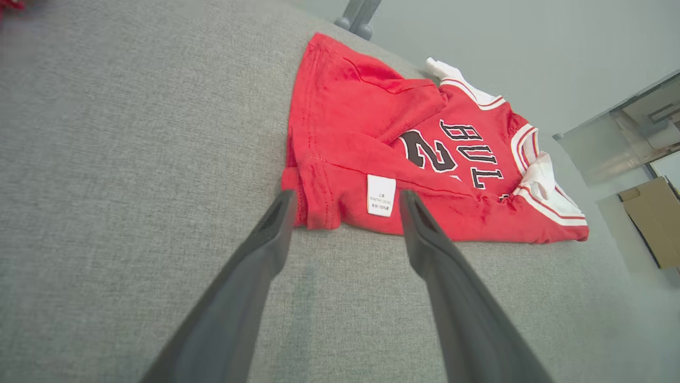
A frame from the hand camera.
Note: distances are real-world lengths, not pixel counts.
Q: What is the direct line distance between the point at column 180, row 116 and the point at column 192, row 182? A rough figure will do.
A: 52 mm
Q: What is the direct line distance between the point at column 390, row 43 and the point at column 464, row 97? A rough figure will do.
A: 427 mm
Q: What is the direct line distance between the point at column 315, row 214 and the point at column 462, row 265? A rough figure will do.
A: 109 mm
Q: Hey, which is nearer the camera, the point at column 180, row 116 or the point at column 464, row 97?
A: the point at column 180, row 116
